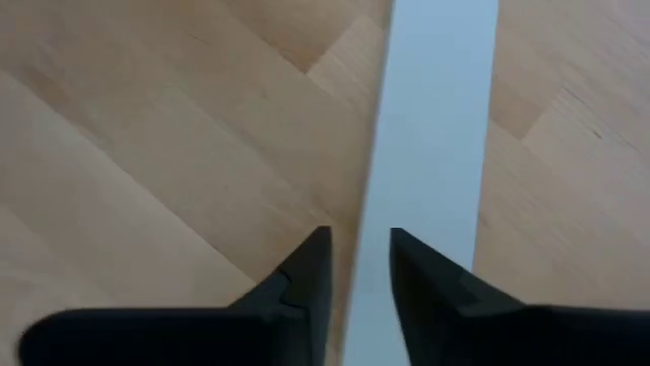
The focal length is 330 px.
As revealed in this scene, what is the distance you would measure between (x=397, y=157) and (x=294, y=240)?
0.062 m

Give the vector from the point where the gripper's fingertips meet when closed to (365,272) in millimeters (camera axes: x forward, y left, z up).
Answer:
(40, -7, -21)

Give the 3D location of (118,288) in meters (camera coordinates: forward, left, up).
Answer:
(0.147, 0.094, -0.047)

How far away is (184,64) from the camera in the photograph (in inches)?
6.33

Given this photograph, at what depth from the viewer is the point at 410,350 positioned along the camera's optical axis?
85mm

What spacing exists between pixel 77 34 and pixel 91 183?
2.94 inches

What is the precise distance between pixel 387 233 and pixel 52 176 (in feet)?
0.515

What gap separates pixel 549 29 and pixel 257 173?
0.169 meters

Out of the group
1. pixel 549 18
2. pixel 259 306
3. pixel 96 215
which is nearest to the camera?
pixel 259 306

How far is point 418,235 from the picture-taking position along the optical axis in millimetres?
153

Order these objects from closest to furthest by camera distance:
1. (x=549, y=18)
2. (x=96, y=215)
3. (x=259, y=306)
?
1. (x=259, y=306)
2. (x=96, y=215)
3. (x=549, y=18)

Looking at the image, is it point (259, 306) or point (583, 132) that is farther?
point (583, 132)

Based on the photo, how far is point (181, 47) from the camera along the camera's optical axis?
16.2 centimetres

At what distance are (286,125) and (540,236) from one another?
13.4 centimetres

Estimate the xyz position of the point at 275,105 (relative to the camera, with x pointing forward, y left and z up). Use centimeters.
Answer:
(16.0, 2.5, 3.8)

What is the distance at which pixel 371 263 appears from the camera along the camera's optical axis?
0.490 feet

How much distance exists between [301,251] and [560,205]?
0.471 feet

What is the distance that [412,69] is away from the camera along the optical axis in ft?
0.531

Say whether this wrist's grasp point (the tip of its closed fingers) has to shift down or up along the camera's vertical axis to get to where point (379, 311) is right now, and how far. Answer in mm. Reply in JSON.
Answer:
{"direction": "down", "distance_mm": 39}

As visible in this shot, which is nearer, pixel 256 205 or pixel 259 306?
pixel 259 306

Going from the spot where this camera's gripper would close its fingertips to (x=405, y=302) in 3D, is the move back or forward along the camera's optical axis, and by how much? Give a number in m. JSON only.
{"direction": "back", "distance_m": 0.023}

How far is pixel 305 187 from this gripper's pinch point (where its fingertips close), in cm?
5.4

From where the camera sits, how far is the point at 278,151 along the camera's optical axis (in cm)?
15.8

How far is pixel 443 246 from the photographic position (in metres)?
0.153

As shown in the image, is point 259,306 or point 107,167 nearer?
point 259,306

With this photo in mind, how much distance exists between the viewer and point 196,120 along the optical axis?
0.158 metres

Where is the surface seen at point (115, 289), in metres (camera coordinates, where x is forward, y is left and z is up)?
(0.147, 0.095, -0.047)
